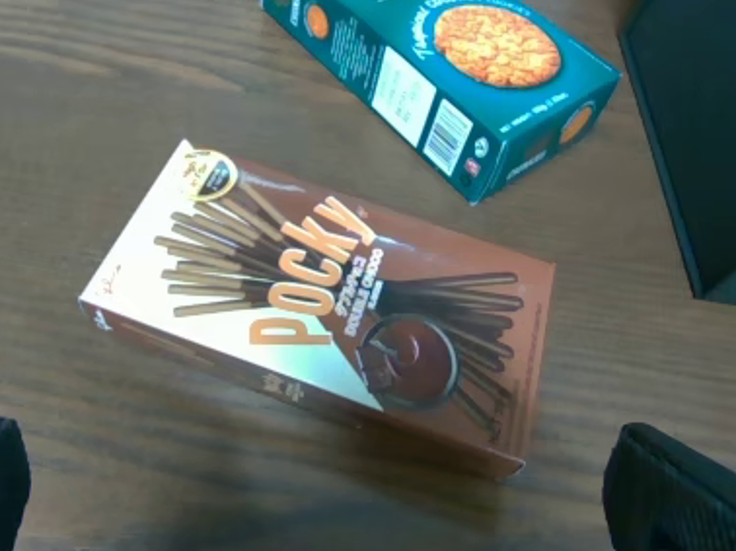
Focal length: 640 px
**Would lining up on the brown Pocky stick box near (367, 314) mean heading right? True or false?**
True.

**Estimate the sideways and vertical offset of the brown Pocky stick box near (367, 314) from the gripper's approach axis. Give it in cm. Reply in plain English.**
You'd move 2 cm to the right and 4 cm down.

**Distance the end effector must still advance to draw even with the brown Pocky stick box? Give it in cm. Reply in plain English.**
10 cm ahead.

